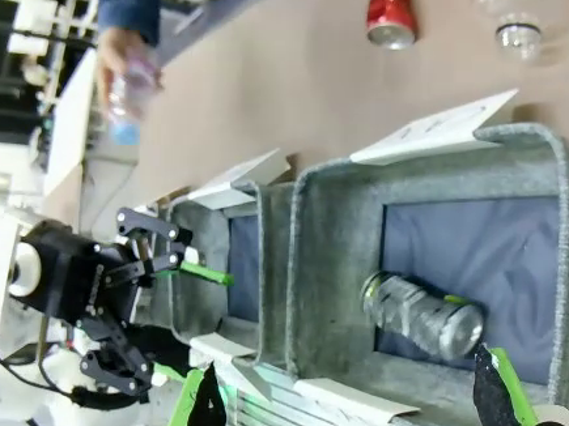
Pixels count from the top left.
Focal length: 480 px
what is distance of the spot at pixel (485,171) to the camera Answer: The spot at pixel (485,171) is at a depth of 38.1cm.
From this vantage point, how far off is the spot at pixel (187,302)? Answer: The distance from the camera to the spot at pixel (187,302) is 74.0cm.
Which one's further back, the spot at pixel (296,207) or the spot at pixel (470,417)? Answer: From the camera's viewpoint, the farther of the spot at pixel (296,207) and the spot at pixel (470,417) is the spot at pixel (296,207).
